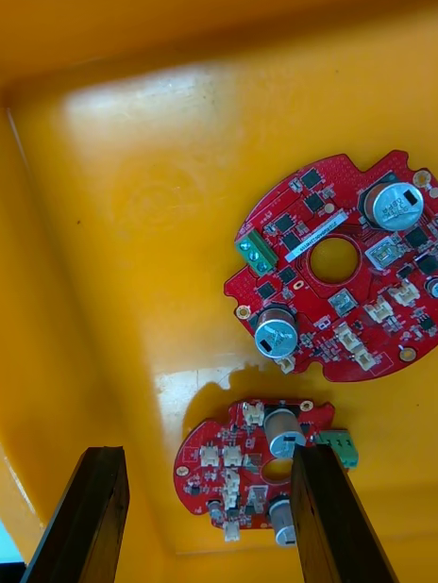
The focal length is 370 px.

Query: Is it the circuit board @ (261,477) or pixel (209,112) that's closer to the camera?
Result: pixel (209,112)
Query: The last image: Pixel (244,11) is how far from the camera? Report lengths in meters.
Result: 0.118 m
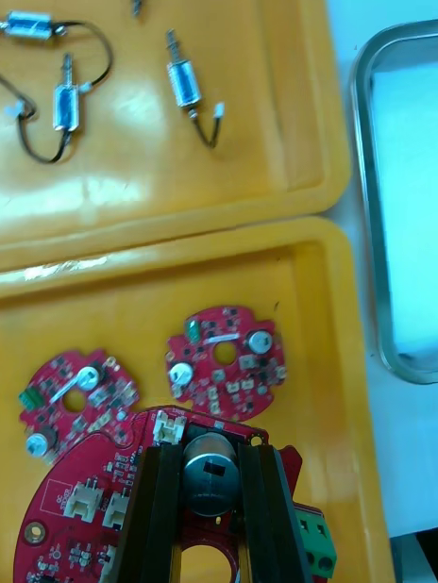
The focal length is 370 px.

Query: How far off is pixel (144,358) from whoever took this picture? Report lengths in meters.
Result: 0.292 m
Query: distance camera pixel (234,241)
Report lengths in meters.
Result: 0.223 m
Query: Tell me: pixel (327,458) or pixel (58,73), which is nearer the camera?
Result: pixel (58,73)
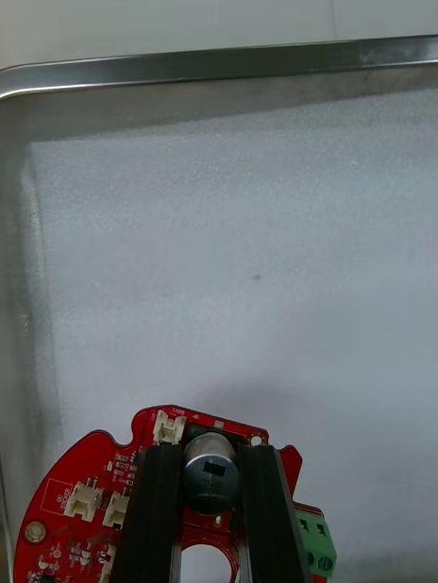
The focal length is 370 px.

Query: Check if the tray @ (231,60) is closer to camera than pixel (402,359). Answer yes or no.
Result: yes
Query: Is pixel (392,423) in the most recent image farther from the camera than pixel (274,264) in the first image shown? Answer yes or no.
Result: yes
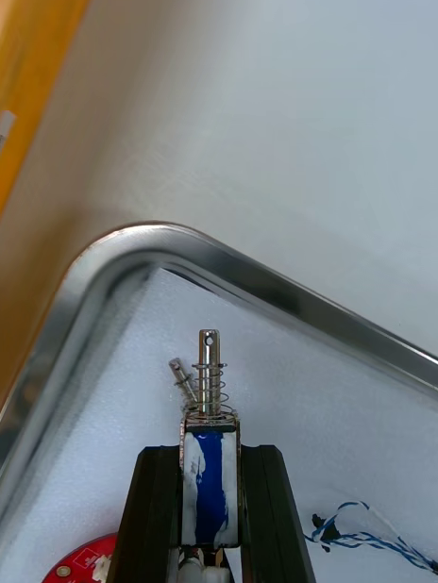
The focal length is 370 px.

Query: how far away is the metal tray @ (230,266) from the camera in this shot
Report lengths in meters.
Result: 0.137 m
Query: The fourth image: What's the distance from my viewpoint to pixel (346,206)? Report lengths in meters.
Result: 0.168 m
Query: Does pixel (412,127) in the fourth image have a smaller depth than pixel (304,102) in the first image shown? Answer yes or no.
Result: no
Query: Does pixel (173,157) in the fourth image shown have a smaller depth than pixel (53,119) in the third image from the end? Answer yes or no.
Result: yes
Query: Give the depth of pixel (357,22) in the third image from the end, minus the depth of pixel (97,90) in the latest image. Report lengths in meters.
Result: 0.121 m
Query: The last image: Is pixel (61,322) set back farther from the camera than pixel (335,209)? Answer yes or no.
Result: no
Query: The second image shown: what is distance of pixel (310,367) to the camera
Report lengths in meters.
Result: 0.301 m
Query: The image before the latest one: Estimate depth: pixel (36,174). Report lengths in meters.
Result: 0.163 m
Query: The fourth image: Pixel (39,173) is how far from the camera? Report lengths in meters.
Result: 0.157 m
